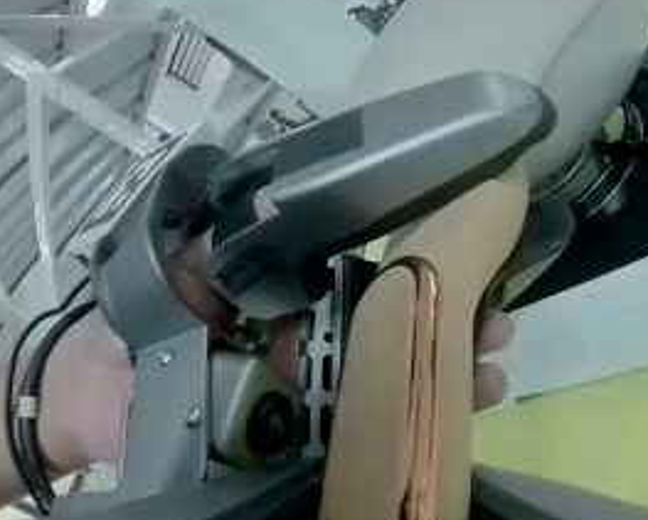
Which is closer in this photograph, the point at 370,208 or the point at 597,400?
the point at 370,208

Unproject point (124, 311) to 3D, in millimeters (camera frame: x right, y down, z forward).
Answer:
(-64, 16, 113)

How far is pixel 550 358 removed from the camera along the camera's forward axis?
0.184 meters

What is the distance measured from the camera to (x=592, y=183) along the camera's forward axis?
0.182m

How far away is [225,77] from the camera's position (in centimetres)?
742.9

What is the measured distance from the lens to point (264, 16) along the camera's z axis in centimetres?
102.5

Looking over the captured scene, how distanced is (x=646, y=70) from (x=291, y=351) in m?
0.276

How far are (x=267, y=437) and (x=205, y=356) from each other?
0.031m

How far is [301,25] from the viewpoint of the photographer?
105.0 centimetres

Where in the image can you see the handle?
(385, 491)

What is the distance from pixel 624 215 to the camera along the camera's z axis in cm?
15.8

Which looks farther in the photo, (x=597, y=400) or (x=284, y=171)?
(x=597, y=400)

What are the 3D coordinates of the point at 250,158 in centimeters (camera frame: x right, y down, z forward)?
(-2.5, -3.4, 12.5)

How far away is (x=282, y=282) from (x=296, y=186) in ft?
0.118

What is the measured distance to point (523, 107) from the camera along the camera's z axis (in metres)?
0.085

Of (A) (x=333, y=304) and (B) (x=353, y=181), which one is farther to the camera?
(A) (x=333, y=304)

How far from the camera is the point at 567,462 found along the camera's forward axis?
0.615 ft

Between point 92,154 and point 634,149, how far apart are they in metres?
1.589
